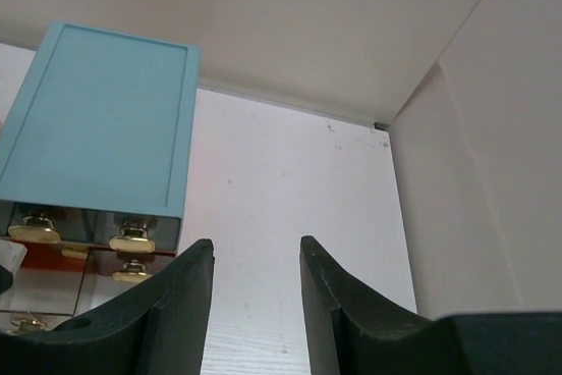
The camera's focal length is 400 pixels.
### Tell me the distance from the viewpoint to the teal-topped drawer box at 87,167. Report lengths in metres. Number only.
0.345

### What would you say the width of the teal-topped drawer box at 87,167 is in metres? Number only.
0.159

